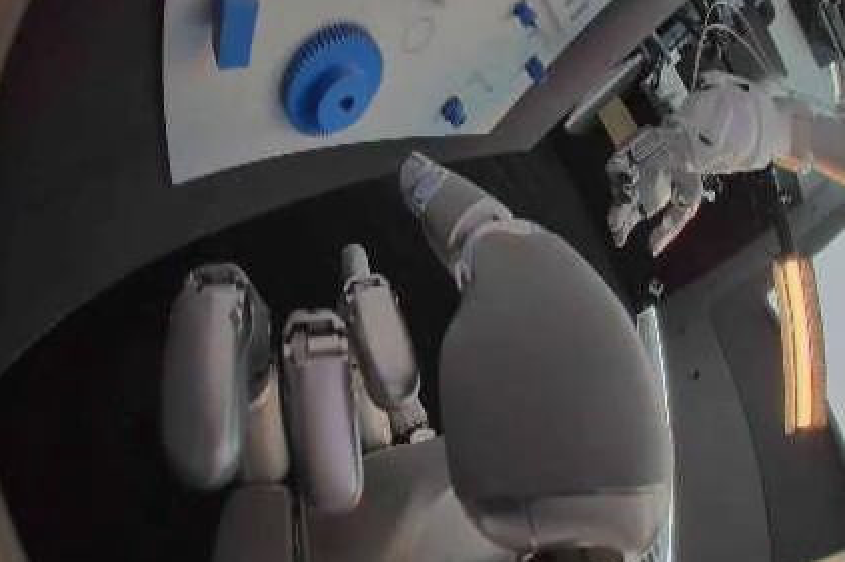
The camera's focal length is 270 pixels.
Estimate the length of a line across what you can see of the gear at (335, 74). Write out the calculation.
Real size ≈ 5.9 cm
Endpoints: (299, 130), (365, 31)
Size in the image = √((365 - 299)² + (130 - 31)²) = 119 px
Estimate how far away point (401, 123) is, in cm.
23.4
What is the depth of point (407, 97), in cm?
20.5
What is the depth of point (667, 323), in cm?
236.2
